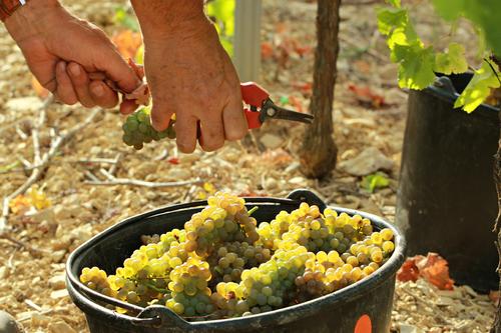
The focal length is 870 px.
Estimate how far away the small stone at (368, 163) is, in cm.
359.6
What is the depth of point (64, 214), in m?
3.226
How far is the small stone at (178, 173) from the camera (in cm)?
351.2
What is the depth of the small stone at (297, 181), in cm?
348.0
